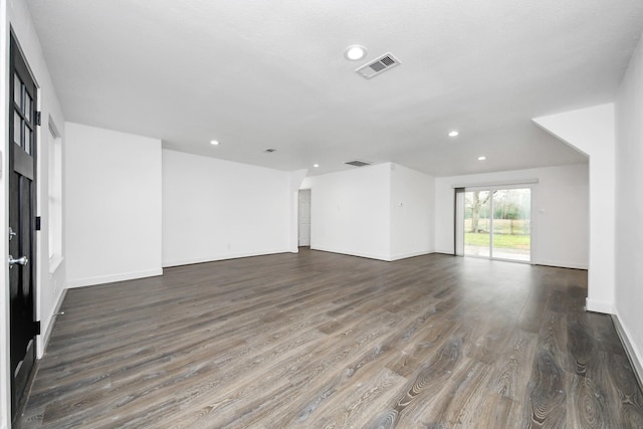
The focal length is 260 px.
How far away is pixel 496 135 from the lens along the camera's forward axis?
4.08 m

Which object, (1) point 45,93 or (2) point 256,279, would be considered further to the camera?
(2) point 256,279

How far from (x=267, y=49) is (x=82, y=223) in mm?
3984

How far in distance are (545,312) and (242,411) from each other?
3.48 meters

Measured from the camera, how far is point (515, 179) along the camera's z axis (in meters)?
6.65

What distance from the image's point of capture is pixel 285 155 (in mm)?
5715

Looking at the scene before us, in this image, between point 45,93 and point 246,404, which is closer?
point 246,404

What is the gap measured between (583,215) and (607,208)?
3843mm

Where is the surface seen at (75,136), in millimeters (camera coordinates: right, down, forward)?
(-3694, -1178, 3893)

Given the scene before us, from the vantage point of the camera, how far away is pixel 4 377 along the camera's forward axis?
47.9 inches

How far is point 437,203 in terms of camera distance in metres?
8.25

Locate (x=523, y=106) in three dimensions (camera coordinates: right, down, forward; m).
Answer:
(2.38, -1.26, 3.04)

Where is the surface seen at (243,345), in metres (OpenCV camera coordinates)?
(-0.68, 1.14, 2.26)

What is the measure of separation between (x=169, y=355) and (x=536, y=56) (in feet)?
12.6

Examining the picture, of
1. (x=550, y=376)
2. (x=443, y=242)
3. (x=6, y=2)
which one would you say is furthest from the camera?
(x=443, y=242)

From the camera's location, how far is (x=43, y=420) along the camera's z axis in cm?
142

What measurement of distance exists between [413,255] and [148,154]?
6.65m

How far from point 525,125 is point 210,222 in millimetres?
6203

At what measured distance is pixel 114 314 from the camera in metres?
2.89

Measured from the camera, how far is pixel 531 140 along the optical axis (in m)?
4.25

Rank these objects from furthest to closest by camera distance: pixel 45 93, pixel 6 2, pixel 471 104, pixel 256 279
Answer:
pixel 256 279, pixel 471 104, pixel 45 93, pixel 6 2

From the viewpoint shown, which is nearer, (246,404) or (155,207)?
(246,404)

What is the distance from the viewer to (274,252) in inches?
294
